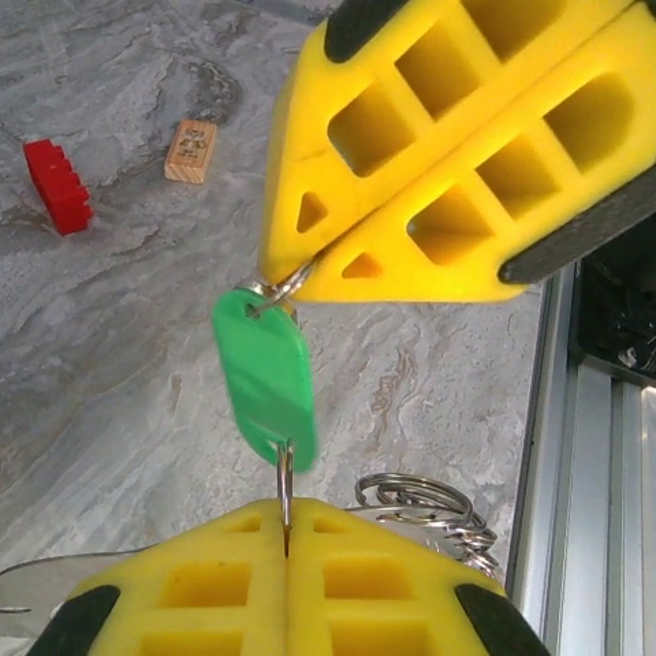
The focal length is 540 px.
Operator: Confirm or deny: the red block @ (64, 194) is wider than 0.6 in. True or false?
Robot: True.
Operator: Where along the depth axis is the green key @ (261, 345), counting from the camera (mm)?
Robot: 98
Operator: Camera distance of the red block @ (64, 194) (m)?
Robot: 0.345
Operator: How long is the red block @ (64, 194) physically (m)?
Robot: 0.070
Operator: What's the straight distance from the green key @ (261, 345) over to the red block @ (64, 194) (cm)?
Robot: 29.5
